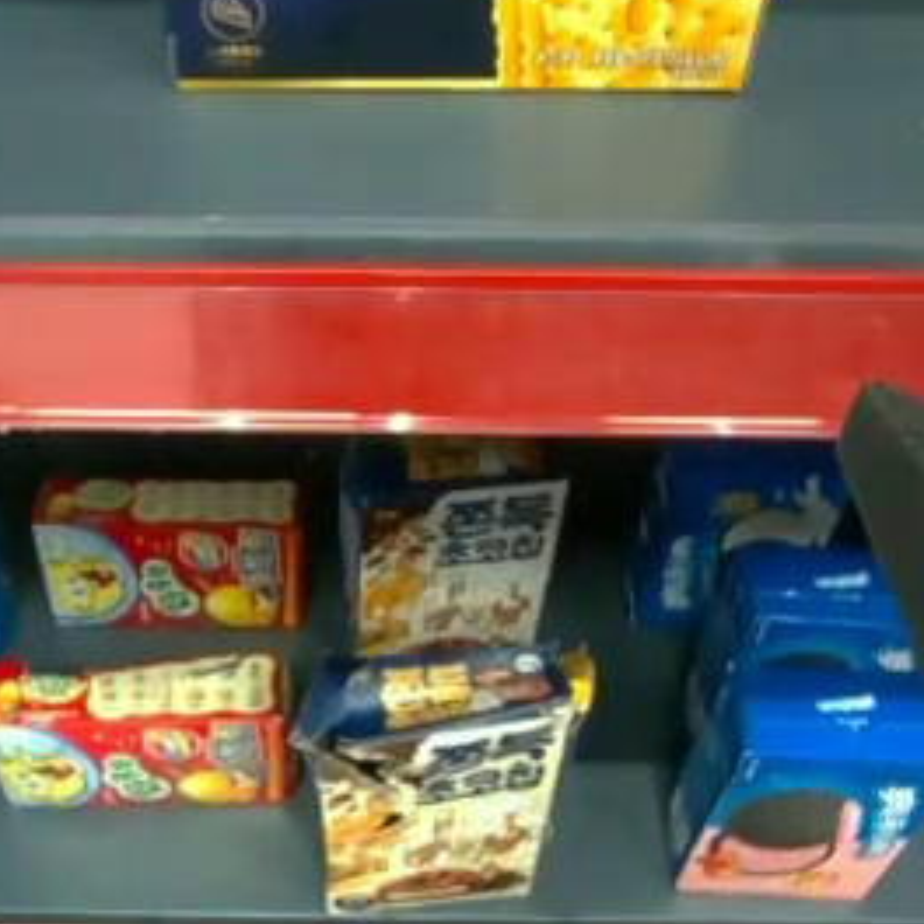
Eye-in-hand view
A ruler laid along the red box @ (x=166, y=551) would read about 14.3 cm.
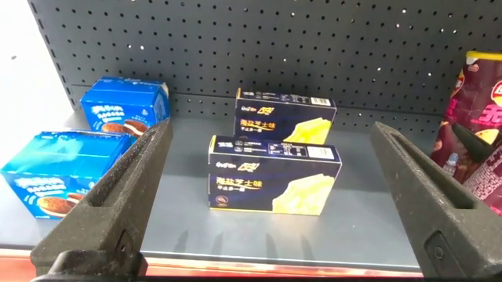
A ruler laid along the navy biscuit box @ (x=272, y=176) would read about 15.8 cm.
